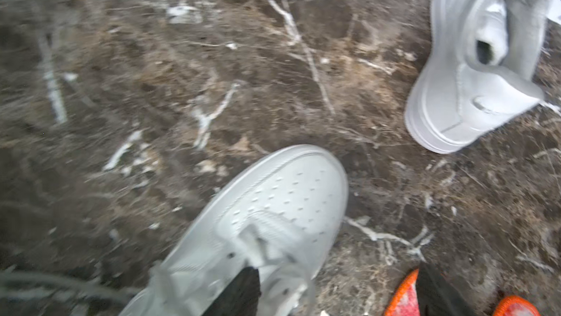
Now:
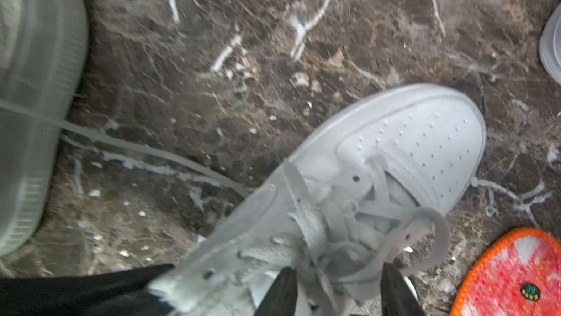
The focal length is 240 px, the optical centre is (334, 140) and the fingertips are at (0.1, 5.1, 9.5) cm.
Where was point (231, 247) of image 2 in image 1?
out of view
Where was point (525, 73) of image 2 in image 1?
[398, 139]
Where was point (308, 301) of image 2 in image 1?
out of view
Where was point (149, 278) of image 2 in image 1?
out of view
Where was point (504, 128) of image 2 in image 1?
[390, 185]
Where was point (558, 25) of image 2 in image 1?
[411, 105]
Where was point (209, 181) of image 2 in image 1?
[96, 294]
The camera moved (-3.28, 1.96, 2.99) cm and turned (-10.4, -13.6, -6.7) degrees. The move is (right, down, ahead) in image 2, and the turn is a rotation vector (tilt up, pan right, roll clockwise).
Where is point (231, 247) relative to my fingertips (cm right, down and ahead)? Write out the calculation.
In image 1: out of view, so can't triangulate
Depth by eye ≈ 10.5 cm
Right of the camera ≈ -4.5 cm
Down from the camera ≈ 4.3 cm
Offset = (right, down, depth) - fingertips = (-4.5, 4.3, 10.5) - (0.1, 5.1, 9.5) = (-4.6, -0.8, 1.0) cm
Between the fingers? maybe
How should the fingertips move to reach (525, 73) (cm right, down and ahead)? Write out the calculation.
In image 1: (398, 139)
Lens distortion: small
With the camera's turn undone = (398, 139) rotated by (10.4, 13.6, 6.7) degrees = (468, 105)
Shift in x = 468 - 525 = -57 px
Pixels from centre = 468 - 334 = 134 px
Depth = (focal length * move right - pixels from centre * move ahead) / shift = (240 * (-3.28) - 134 * 2.99) / (-57) = (-787.2 - 400.66) / (-57) = -1187.86 / (-57) = 20.8 cm
Right of the camera ≈ 16.6 cm
Down from the camera ≈ -5.5 cm
Offset = (right, down, depth) - fingertips = (16.6, -5.5, 20.8) - (0.1, 5.1, 9.5) = (16.5, -10.6, 11.3) cm
Between the fingers? no
